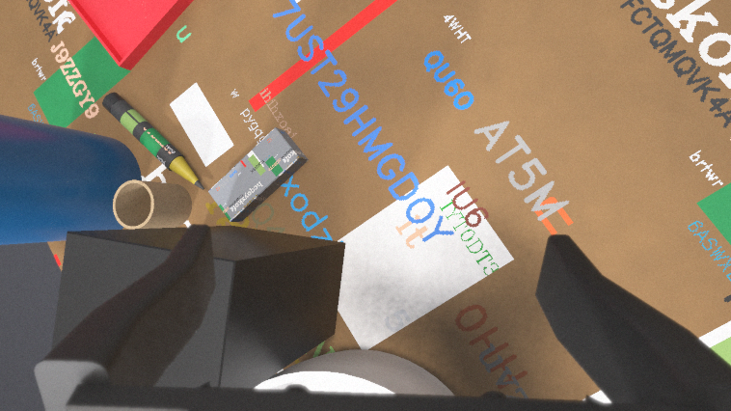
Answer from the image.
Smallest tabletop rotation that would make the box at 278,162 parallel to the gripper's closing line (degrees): 42 deg
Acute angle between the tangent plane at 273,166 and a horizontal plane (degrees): 0 deg
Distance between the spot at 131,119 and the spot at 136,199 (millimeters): 71 millimetres
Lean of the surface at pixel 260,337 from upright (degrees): 0 deg
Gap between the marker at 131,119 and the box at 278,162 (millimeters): 11 millimetres
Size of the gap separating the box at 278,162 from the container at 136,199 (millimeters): 28 millimetres
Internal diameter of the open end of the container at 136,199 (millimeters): 33 millimetres
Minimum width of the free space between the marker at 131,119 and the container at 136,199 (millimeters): 8 millimetres
